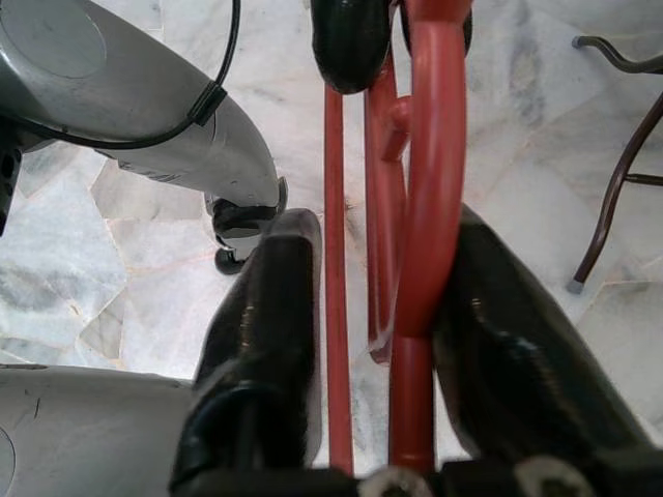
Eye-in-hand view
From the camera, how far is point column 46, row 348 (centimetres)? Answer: 83.9
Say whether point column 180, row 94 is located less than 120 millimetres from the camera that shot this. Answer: No.
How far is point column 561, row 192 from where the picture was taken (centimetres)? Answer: 90.0
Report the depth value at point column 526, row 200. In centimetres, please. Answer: 89.7
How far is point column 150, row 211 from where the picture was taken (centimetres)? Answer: 91.3
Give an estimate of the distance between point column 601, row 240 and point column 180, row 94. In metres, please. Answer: 0.781
